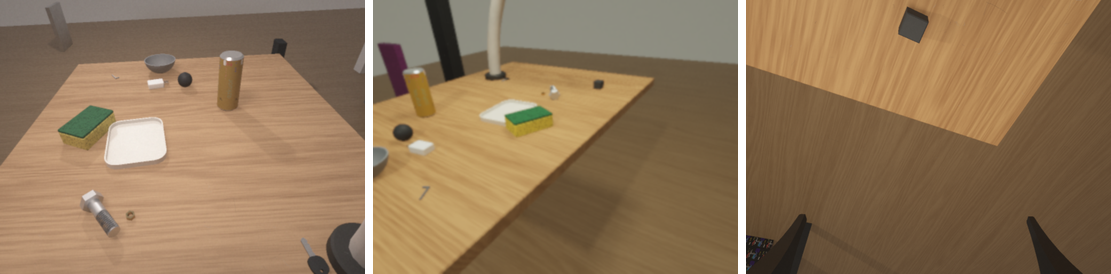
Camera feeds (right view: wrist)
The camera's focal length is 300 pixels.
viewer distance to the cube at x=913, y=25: 357mm
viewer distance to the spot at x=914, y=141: 1444mm
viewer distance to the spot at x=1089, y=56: 1229mm
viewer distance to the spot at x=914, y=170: 1556mm
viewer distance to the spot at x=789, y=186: 1579mm
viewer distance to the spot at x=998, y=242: 1992mm
